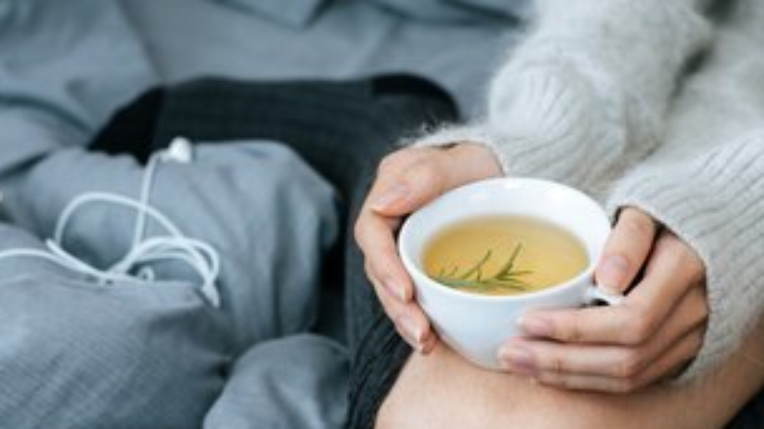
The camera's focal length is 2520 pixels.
> Which one is more distant from the lens: point 131,232 or the white ceramic cup at 501,309?
point 131,232
> Camera-wise, point 104,84 or the sweater cuff at 730,234, which is closer?
the sweater cuff at 730,234
> Find the distance between the rosemary sprig at 486,282 and the camera.
1.23 metres
> What's the depth to point 81,206?
1.54 metres
> Camera distance of point 619,136?
1.37 metres
